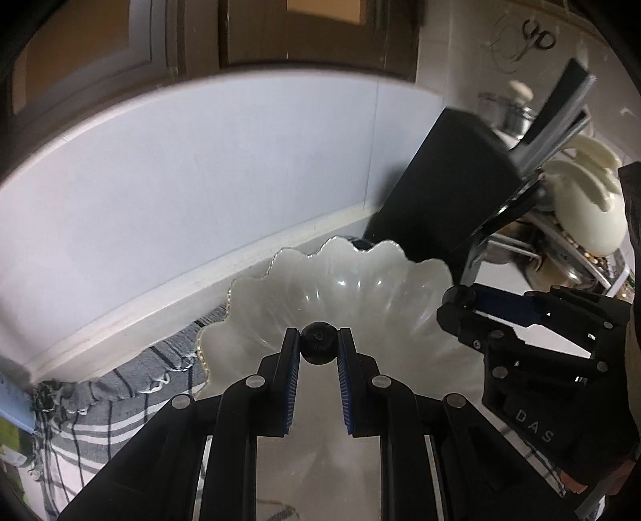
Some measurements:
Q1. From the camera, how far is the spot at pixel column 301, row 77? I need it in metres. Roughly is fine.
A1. I'd estimate 0.19 m.

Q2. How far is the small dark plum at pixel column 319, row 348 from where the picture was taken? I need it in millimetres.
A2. It's about 115 mm away.

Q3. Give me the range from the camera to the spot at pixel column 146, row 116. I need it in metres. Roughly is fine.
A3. 0.13 m.

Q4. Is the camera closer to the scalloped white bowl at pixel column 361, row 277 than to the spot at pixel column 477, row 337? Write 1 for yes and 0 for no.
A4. 0

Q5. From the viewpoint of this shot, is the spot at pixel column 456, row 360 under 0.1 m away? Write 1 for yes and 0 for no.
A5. 0

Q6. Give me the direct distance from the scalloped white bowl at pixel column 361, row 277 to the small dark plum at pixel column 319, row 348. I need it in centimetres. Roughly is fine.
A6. 17 cm or so.

